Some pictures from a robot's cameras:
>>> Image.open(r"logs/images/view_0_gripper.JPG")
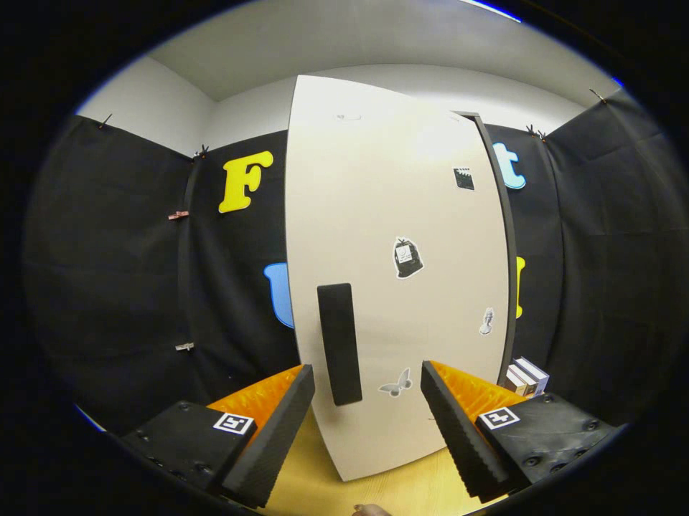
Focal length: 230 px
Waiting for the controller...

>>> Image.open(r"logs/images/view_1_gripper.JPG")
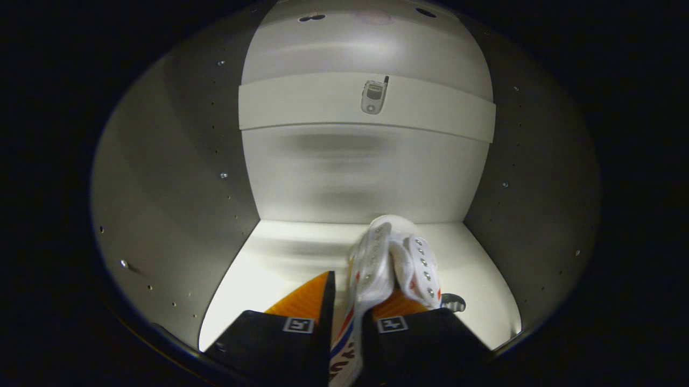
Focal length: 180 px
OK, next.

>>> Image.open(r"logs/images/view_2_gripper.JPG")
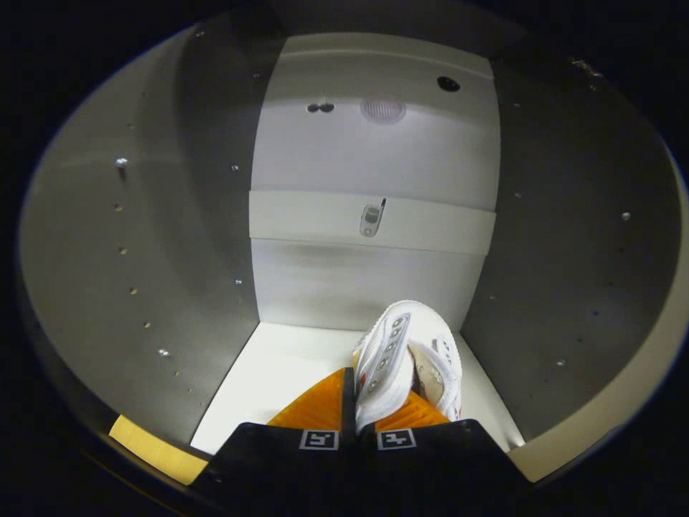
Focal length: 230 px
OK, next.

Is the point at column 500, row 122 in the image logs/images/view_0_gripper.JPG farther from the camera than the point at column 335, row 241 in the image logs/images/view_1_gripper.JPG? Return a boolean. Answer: true
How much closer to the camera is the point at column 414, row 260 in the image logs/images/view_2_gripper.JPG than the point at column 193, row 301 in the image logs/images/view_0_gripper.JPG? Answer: 57.8 cm
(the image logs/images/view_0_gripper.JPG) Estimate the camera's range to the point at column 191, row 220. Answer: around 94.1 cm
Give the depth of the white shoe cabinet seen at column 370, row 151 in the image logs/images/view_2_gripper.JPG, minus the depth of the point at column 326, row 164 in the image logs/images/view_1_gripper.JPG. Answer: 6.6 cm
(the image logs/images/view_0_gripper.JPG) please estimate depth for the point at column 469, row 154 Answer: around 34.2 cm
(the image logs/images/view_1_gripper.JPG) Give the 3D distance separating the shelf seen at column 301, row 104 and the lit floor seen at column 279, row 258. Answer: around 20.6 cm
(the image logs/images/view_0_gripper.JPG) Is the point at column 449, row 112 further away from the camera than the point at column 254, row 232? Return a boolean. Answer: false
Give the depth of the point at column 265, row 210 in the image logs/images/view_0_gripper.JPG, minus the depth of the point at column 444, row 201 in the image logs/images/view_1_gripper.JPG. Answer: 66.2 cm
